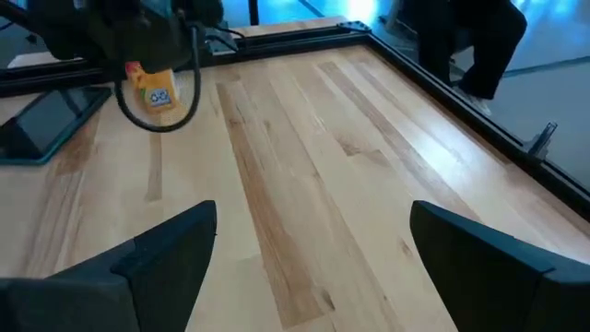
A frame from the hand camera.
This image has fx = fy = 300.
**Question:** What's the distance to the point at (139, 179) from the camera position?
**Answer:** approximately 366 mm

**Question:** Range to the point at (25, 251)?
**Answer:** approximately 296 mm

**Question:** Estimate the distance between the camera and the point at (166, 243).
**Answer:** approximately 73 mm

